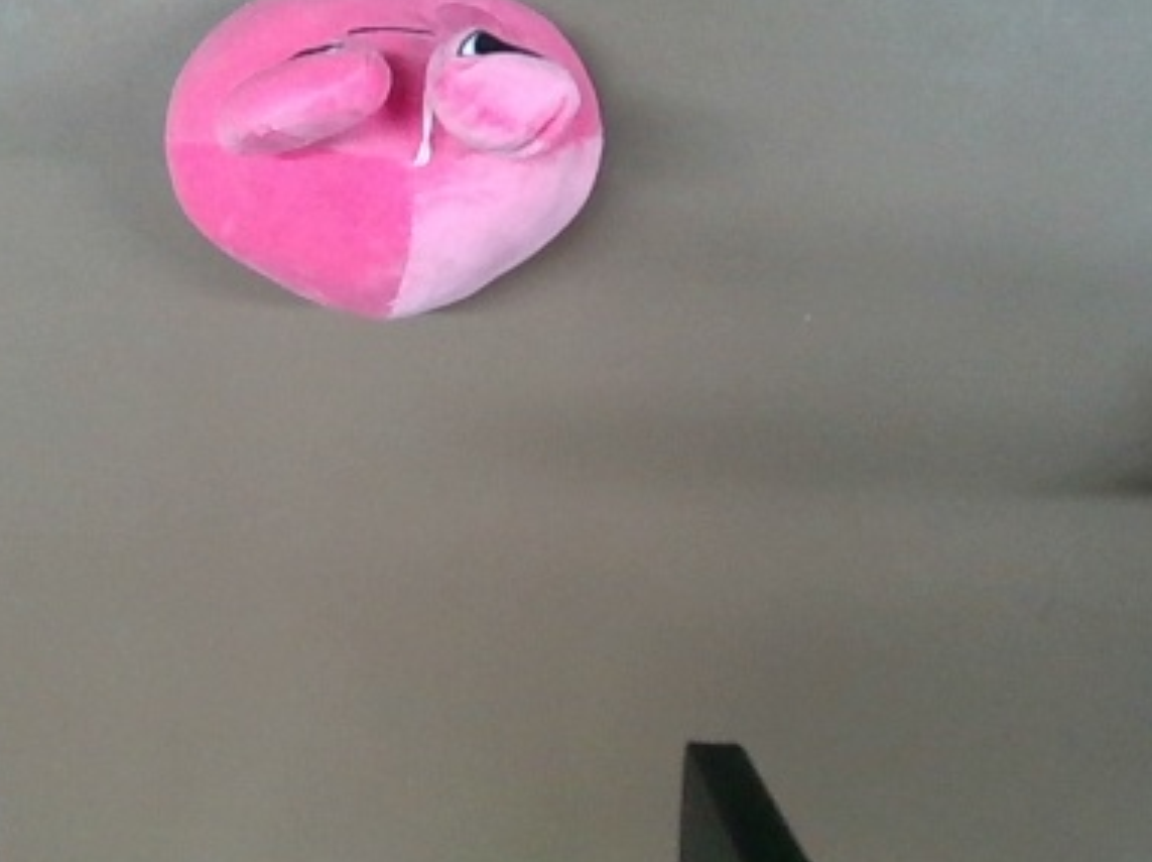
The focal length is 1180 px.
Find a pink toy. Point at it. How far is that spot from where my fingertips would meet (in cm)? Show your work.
Where the fingertips would meet: at (336, 816), depth ≈ 16.4 cm
Pink toy: at (385, 140), depth ≈ 43.2 cm
Ahead = object depth − fingertip depth = 43.2 − 16.4 = 26.8 cm
Right of the fingertips ≈ 0.1 cm
Down from the fingertips ≈ -14.8 cm
Distance = √(ahead² + right² + down²) = √(26.8² + 0.1² + (-14.8)²) = 30.6 cm
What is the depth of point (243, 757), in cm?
66.9
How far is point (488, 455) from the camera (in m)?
0.618
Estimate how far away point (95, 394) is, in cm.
61.5
